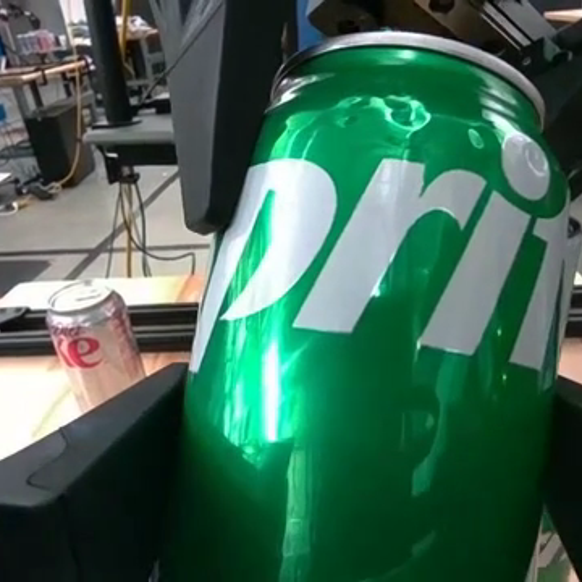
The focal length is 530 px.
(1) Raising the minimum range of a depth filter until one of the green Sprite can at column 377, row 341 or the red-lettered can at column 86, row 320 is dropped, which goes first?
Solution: The green Sprite can.
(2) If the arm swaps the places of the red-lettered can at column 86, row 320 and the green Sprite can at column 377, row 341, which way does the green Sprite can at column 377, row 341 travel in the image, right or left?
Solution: Left.
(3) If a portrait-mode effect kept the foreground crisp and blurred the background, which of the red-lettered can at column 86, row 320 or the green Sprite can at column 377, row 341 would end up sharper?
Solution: The green Sprite can.
